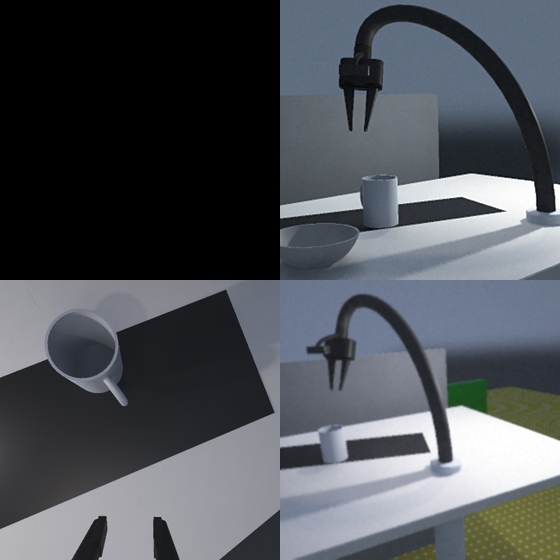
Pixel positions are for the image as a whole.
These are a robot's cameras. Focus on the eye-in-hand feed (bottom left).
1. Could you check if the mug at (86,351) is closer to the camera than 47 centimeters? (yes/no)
Yes.
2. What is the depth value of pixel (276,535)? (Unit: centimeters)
Approx. 50 centimeters.
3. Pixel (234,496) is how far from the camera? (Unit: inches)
Approx. 13 inches.
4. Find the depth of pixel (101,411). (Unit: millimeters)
Approx. 319 millimeters.
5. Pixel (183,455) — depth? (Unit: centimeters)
Approx. 33 centimeters.
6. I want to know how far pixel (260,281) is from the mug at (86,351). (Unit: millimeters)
Approx. 295 millimeters.
